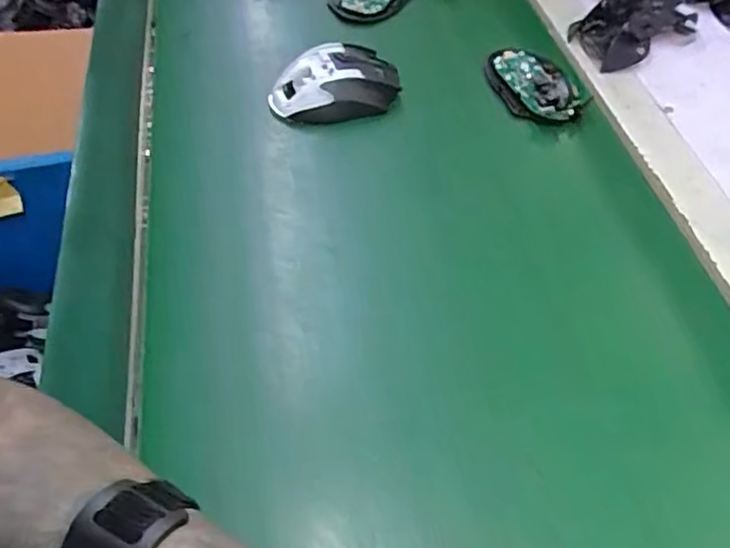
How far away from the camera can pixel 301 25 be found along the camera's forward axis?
675mm

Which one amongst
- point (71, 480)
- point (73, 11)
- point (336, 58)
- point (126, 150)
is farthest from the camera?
point (73, 11)

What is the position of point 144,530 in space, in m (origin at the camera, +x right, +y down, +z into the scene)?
(-0.088, 0.103, 0.254)

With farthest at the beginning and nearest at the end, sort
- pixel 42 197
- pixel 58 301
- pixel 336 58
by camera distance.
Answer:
pixel 42 197 > pixel 336 58 > pixel 58 301

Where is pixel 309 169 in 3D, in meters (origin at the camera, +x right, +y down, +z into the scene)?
(-0.045, -0.086, 0.515)

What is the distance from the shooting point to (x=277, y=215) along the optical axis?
0.474 meters

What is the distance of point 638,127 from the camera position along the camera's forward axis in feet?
1.837

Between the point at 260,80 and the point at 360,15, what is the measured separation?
0.141 m

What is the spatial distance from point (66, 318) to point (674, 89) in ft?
1.873

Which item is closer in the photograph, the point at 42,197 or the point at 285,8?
the point at 285,8

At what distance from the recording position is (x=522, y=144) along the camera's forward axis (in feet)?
1.793

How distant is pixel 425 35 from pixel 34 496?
1.920ft

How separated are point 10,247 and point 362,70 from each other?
0.522 meters

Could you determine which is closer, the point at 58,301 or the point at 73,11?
the point at 58,301

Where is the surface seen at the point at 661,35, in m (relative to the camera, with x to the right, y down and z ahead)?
(0.309, -0.249, 0.654)

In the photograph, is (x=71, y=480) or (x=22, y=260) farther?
(x=22, y=260)

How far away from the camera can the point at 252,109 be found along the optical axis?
0.550 m

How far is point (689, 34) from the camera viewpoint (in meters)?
0.667

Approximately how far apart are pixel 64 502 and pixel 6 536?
2.6cm

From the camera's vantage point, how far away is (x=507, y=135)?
0.547 m

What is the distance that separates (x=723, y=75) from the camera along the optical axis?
24.55 inches

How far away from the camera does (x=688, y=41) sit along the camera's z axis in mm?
661

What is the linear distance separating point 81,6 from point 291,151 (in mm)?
684
